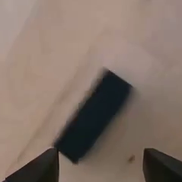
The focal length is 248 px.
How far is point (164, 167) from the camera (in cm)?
8.7
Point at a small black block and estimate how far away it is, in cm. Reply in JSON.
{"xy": [94, 116], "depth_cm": 14.5}
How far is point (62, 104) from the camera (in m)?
0.165
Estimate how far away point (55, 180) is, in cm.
9.3
